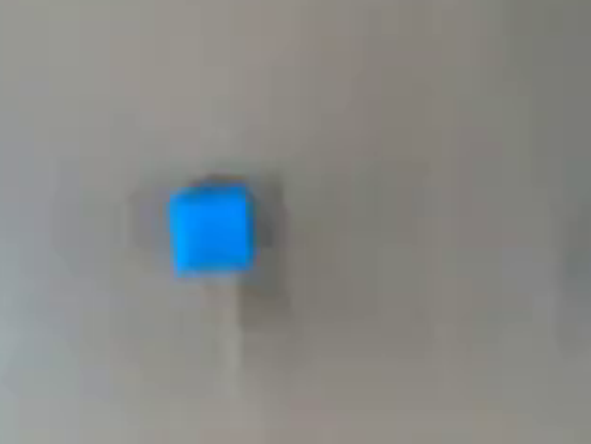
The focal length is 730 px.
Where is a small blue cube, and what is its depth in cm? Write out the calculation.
Location: (208, 216)
Opposite edges: (208, 186), (215, 273)
Size in pixels = √((215 − 208)² + (273 − 186)²) = 87 px
Physical size ≈ 2.4 cm
Distance from the camera = focal length × physical size ÷ size in pixels = 730 × 2.4 ÷ 87 = 20.1 cm
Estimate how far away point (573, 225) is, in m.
0.21
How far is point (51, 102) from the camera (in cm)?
20.5
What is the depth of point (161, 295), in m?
0.21
